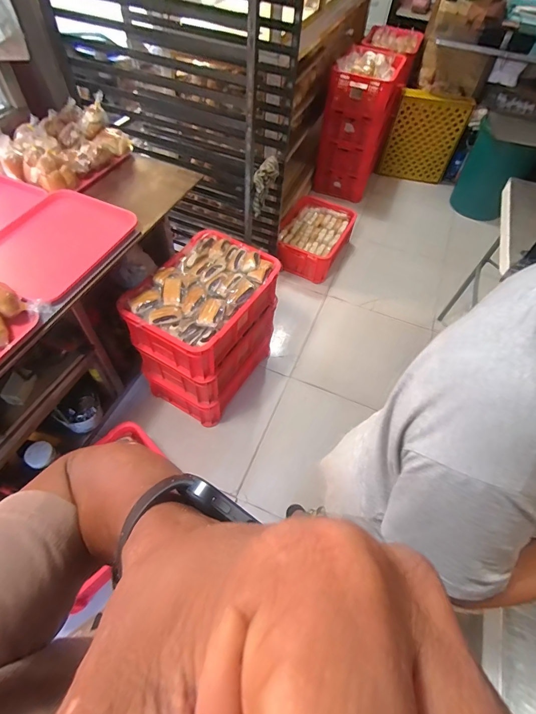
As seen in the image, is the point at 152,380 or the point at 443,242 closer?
the point at 152,380

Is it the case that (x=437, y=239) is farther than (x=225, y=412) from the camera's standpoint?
Yes

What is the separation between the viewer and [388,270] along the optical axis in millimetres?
2144

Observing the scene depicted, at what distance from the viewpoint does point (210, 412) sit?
1.432m

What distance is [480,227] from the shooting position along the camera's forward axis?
7.685ft

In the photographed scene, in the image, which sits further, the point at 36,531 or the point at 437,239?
the point at 437,239

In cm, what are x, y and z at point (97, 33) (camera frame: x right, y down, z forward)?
(-91.9, -174.8, 193.8)

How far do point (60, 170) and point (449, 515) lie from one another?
132.0cm

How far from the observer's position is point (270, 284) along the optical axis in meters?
1.308

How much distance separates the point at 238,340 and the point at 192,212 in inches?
42.69

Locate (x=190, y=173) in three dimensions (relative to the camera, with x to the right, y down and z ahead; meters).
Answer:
(-0.288, -0.681, 1.333)

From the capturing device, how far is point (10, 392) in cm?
107.2

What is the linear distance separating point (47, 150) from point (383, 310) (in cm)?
163.1

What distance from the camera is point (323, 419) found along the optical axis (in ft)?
5.122

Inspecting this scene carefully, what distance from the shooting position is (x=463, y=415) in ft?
1.073

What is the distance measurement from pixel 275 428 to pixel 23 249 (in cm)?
106.9

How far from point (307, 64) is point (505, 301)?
2.115m

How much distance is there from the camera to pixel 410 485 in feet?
1.262

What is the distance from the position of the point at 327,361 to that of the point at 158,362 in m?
0.837

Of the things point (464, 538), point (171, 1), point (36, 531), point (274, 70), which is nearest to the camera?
point (36, 531)

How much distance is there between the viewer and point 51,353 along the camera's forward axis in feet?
3.732

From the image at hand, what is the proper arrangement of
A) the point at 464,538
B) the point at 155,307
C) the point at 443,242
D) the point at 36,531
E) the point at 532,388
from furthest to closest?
the point at 443,242, the point at 155,307, the point at 464,538, the point at 532,388, the point at 36,531

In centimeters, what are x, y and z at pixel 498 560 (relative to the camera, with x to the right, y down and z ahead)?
(22.5, 19.8, 35.0)
